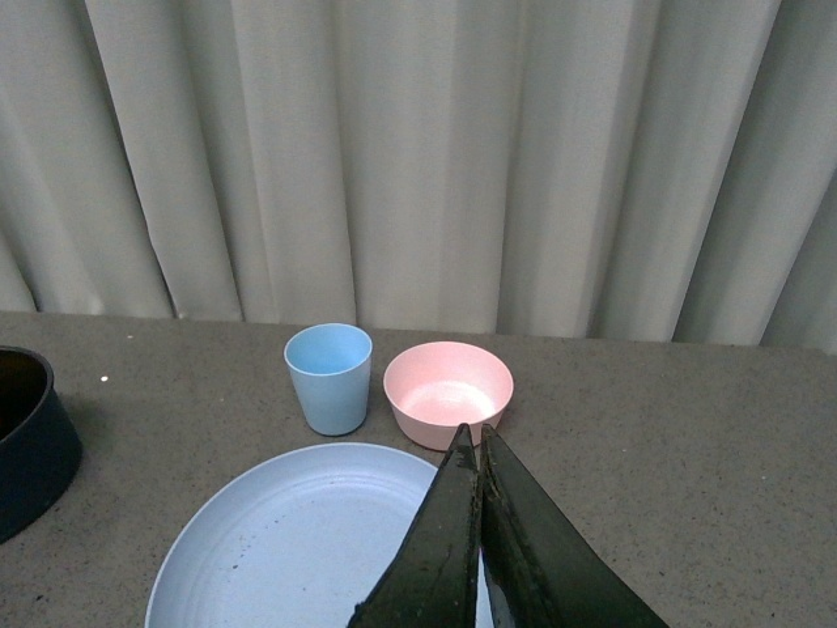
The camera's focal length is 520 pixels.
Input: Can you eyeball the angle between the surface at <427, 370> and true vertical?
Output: about 18 deg
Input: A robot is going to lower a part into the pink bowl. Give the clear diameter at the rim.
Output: about 11.3 cm
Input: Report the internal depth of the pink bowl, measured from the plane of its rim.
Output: about 4.3 cm
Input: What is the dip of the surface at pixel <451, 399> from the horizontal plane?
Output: about 6 deg
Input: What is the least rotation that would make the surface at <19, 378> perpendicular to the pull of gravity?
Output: about 83 deg
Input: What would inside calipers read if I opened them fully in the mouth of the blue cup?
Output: about 7.1 cm
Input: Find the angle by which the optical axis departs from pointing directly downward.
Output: about 58 deg
